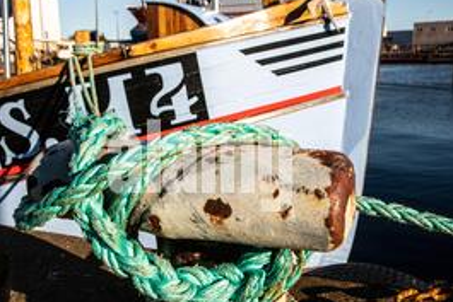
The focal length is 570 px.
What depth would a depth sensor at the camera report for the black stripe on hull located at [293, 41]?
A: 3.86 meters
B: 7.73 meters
A: 3.86 meters
